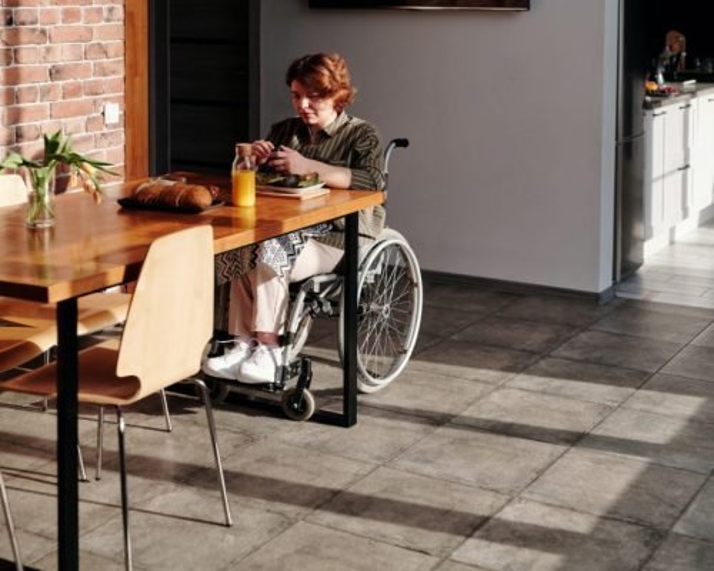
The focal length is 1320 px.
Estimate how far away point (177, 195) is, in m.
3.963
